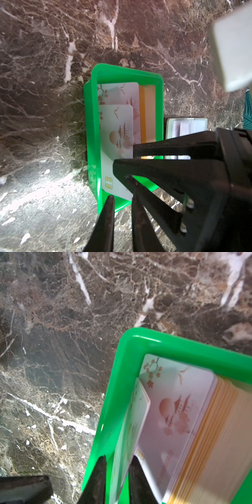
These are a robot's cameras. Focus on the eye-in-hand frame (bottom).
(1) Is 4.5 cm more than the distance from the fingertips to the tan-orange pack near column 232, row 426? (Y/N)
Solution: N.
